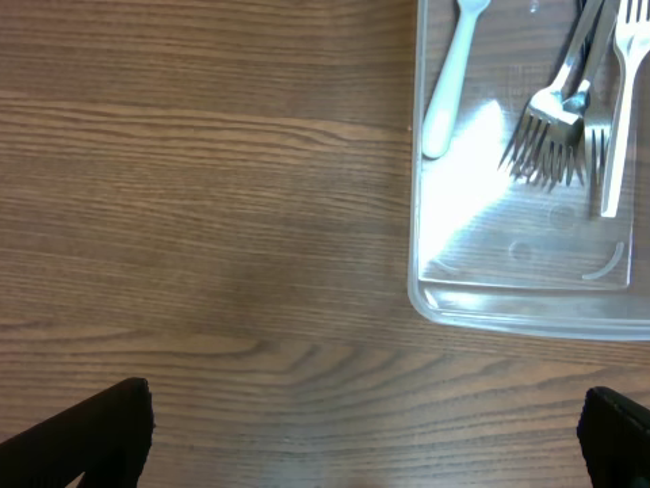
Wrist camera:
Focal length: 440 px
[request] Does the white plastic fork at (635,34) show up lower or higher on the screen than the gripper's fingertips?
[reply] Higher.
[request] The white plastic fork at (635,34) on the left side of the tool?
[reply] Nope.
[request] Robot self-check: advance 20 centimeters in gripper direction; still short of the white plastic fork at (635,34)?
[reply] Yep.
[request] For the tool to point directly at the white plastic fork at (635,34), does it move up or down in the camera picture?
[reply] Up.
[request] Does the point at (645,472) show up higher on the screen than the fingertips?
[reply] Nope.
